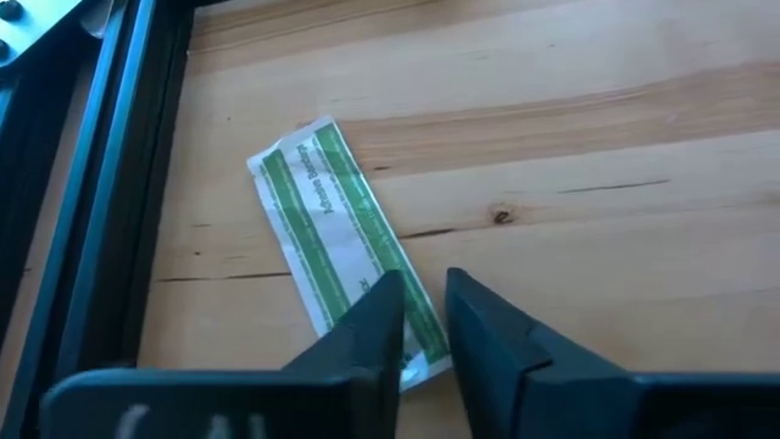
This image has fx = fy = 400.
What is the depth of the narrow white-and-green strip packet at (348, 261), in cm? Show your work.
Actual span ≈ 3.1 cm
Endpoints: (299, 287), (395, 237)
Span in the image = sqrt((395 - 299)^2 + (287 - 237)^2) = 108 px
Depth = focal length * actual span / span in the image = 400 * 3.1 / 108 = 11.5 cm
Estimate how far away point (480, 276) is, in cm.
10.1
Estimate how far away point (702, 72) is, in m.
0.102
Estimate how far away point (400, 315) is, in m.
0.084
